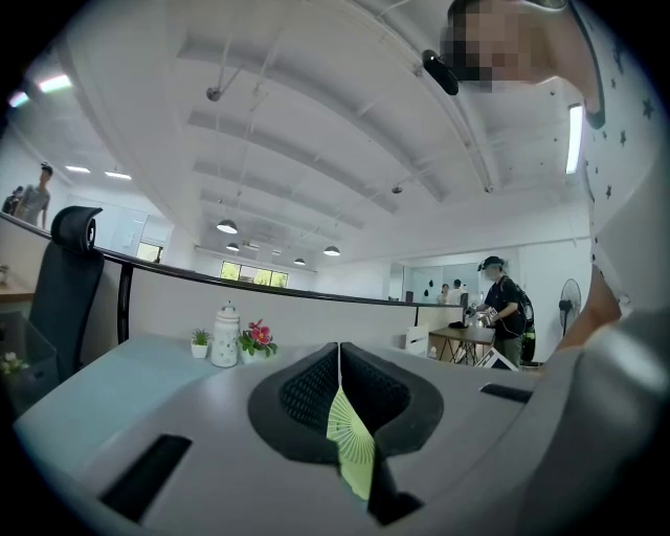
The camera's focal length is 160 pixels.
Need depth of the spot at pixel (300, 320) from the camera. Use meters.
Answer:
I'd say 0.694 meters.
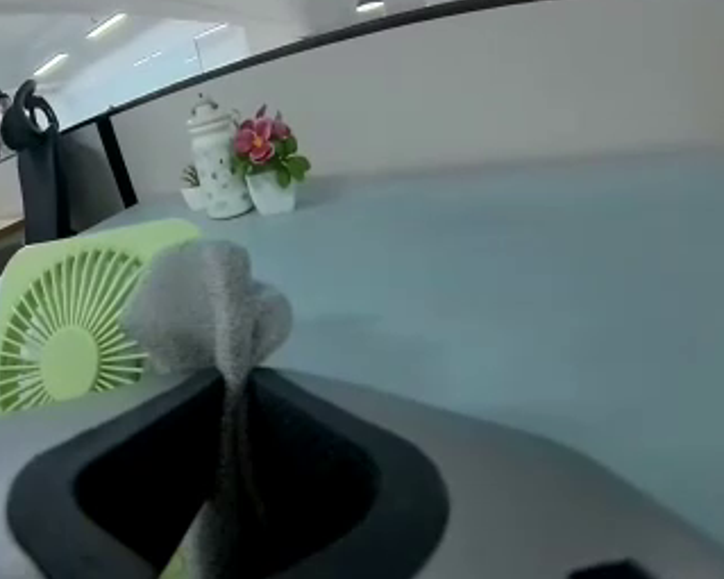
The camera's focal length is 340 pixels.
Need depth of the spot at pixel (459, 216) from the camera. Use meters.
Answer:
I'd say 0.387 meters.
